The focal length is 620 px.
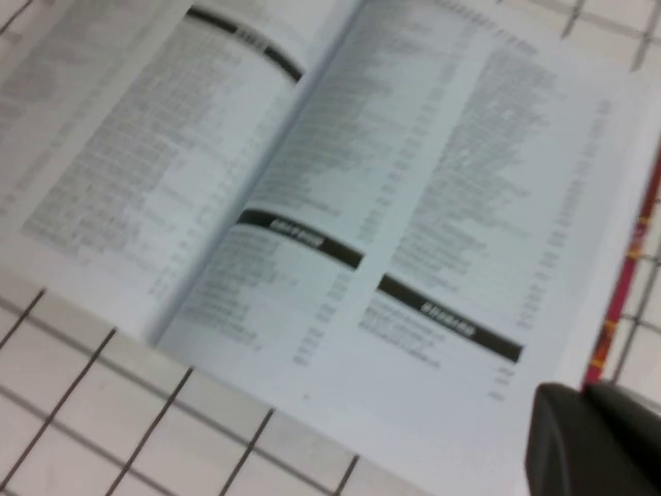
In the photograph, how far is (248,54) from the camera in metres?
0.416

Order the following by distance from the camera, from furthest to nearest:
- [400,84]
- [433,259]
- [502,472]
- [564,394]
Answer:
[400,84] > [433,259] > [502,472] > [564,394]

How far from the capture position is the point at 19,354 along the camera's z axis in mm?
340

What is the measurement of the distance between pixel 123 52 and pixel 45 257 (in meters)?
0.151

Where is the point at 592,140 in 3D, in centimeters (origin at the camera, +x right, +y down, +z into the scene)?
(15.5, -7.2, 37.3)

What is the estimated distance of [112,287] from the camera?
1.150 feet

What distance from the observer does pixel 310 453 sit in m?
0.318

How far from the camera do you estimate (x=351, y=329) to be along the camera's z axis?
0.323 metres

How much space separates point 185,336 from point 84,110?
0.171 metres

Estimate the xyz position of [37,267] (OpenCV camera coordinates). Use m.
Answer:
(-0.165, 0.003, 0.358)

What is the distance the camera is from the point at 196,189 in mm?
371

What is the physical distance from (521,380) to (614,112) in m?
0.183

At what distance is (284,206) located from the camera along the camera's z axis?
35.4 centimetres

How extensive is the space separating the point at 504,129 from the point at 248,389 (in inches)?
8.27

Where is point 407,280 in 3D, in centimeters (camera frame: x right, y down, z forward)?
(4.2, 1.0, 33.3)

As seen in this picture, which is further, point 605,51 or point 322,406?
point 605,51

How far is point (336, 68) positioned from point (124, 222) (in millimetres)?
162

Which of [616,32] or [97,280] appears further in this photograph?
[616,32]

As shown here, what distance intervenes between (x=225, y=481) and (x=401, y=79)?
0.836ft

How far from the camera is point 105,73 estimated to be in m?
0.412

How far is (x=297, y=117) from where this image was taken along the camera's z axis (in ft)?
1.279

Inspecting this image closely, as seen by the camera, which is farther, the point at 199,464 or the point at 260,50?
the point at 260,50

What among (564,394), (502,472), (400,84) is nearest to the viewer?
(564,394)
